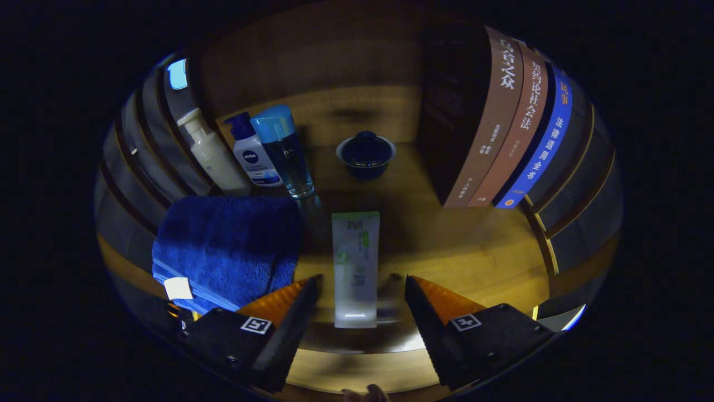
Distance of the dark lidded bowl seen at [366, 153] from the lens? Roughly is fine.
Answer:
Roughly 21 cm from the viewpoint.
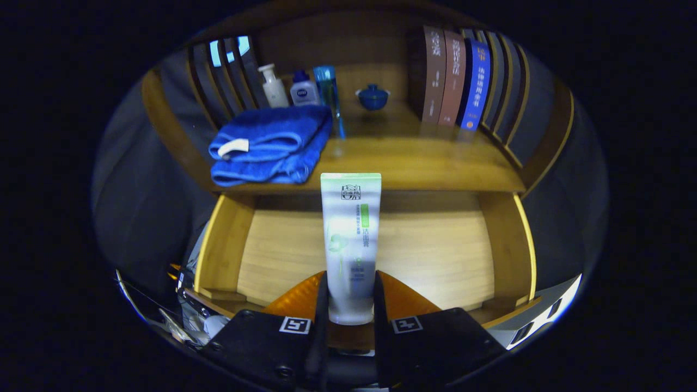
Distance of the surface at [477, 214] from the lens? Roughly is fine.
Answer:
Roughly 29 cm from the viewpoint.
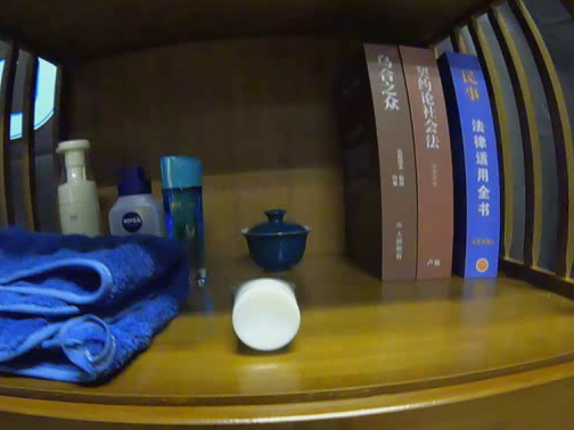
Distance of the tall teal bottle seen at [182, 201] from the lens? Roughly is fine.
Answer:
Roughly 34 cm from the viewpoint.
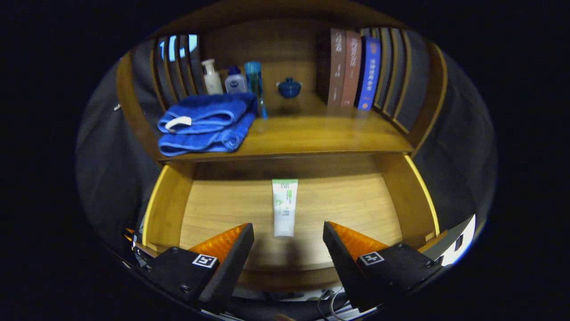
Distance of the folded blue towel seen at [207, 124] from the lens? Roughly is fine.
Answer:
Roughly 20 cm from the viewpoint.
